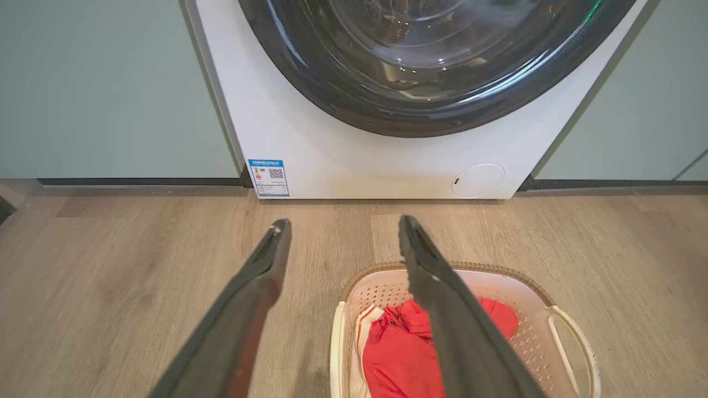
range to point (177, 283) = 0.512 meters
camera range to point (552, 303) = 0.353 meters
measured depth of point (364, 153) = 0.514 meters
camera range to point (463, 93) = 0.404 meters
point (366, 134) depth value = 0.479 meters
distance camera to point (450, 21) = 0.365 meters
